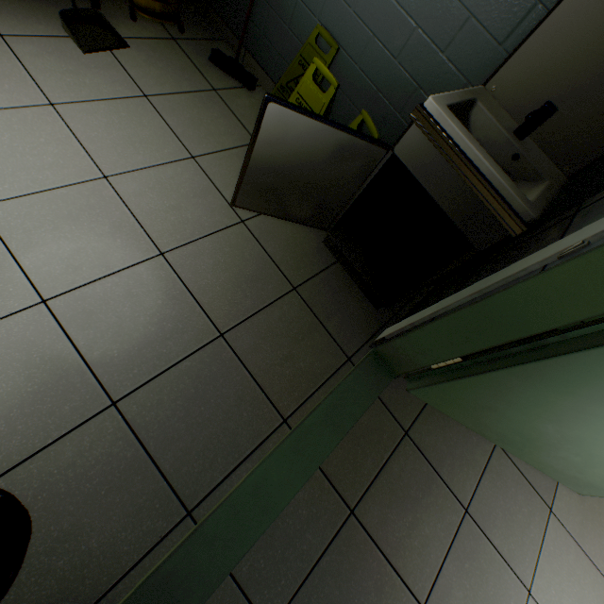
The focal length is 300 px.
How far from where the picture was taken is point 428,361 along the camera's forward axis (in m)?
1.51

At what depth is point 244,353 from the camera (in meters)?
1.46

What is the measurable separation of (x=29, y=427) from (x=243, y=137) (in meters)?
1.94

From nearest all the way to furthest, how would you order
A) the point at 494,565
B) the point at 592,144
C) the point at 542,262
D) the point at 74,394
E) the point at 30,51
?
the point at 542,262 < the point at 74,394 < the point at 592,144 < the point at 494,565 < the point at 30,51

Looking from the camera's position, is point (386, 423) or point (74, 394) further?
point (386, 423)

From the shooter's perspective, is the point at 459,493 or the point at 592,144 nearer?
the point at 592,144

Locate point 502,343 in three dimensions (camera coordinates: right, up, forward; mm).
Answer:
(796, -163, 1198)

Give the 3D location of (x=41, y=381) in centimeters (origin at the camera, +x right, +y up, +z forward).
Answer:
(-95, -29, 110)

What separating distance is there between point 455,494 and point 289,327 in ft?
4.14

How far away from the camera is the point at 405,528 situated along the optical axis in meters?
1.44

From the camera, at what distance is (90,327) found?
1238 mm

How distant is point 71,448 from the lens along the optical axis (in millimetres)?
1064

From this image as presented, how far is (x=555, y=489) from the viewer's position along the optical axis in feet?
6.33

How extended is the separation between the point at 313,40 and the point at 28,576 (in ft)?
9.19

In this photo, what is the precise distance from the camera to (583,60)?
121 centimetres

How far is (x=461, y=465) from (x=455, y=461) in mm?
42

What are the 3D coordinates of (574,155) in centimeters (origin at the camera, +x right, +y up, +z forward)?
(122, 66, 135)

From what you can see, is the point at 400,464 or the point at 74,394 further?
the point at 400,464

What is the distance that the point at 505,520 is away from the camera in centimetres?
168

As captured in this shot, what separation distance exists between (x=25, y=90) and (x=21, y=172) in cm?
54

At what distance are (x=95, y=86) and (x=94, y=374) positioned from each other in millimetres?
1657

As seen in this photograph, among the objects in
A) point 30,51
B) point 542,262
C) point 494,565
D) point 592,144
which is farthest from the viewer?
point 30,51

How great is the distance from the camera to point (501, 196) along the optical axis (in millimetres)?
1096
